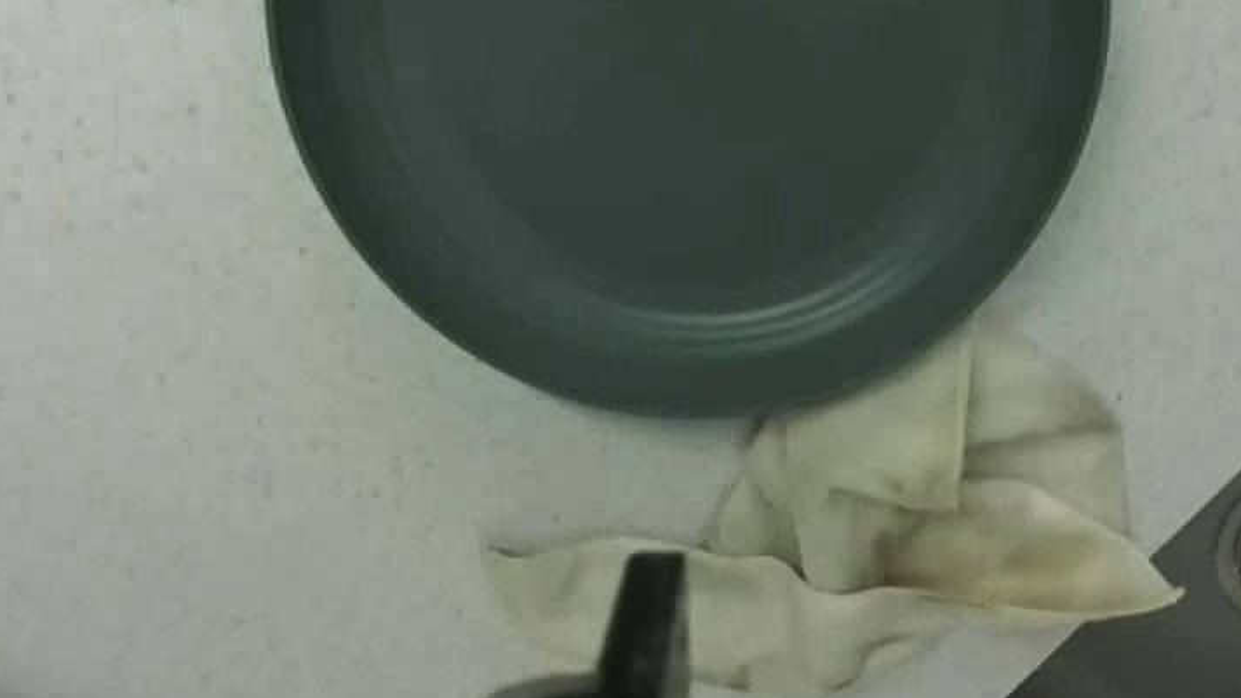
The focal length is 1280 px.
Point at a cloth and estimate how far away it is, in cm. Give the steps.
Pixel: (923, 512)
Opposite edges: (550, 649), (1122, 444)
Apparent size = √((1122 − 550)² + (649 − 444)²) = 608 px
Actual size ≈ 24.1 cm
Depth = focal length × actual size ÷ apparent size = 1280 × 24.1 ÷ 608 = 50.7 cm
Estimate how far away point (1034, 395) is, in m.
0.482
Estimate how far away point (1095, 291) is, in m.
0.468
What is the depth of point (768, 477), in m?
0.475
